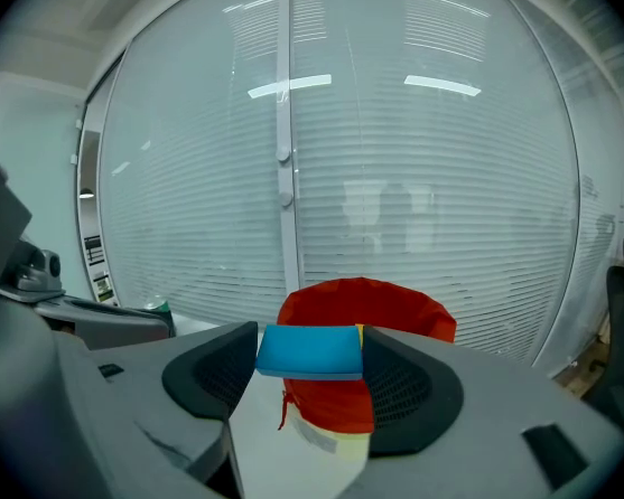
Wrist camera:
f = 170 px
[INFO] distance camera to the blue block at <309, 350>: 9.1 cm
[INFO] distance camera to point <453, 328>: 11.4 cm
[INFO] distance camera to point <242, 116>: 33.4 cm
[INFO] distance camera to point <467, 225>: 31.3 cm
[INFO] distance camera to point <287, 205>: 34.1 cm
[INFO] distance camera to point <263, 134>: 33.9 cm
